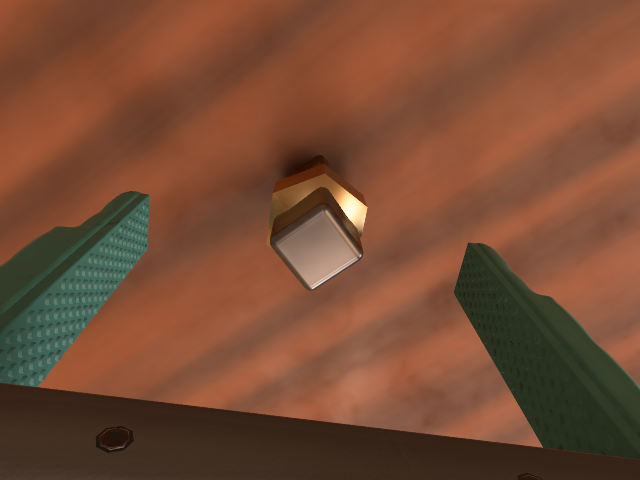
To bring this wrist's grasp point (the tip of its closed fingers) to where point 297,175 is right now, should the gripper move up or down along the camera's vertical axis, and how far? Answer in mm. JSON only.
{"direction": "up", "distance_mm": 27}

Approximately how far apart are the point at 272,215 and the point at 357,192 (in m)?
0.035

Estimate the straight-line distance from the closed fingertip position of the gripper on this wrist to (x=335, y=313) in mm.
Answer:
68

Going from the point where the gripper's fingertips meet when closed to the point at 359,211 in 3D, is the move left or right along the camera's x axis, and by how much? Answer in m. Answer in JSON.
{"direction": "right", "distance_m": 0.019}

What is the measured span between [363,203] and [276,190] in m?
0.032

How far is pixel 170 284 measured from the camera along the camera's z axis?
25.7cm

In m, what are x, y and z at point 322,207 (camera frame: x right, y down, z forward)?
(0.001, -0.010, 0.161)

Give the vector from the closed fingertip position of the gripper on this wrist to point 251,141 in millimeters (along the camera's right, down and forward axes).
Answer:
(-26, -47, 23)

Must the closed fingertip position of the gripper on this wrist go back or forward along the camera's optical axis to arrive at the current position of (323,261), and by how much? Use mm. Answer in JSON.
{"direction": "back", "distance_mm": 42}

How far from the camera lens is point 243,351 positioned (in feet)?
0.892

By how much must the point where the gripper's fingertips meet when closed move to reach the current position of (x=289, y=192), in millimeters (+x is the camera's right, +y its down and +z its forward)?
(-6, -19, -27)

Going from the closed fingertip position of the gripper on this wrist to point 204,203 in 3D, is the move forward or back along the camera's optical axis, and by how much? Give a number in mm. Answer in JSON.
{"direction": "forward", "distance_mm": 33}

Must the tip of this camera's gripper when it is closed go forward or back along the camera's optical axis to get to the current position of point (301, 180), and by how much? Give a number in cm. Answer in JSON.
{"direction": "back", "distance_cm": 2.4}

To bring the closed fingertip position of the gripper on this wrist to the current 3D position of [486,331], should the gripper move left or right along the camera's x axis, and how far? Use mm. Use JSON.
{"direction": "right", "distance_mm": 63}

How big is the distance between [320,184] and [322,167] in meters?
0.013

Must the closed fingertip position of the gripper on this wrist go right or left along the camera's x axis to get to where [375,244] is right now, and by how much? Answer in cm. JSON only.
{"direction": "right", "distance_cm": 3.2}

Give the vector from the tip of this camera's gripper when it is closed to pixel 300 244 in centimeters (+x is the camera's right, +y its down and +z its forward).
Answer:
(-0.1, -0.1, -4.4)

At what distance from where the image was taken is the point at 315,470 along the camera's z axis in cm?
6.8

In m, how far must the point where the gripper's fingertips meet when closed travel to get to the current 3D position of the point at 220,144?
0.066

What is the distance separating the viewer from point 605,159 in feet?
0.778
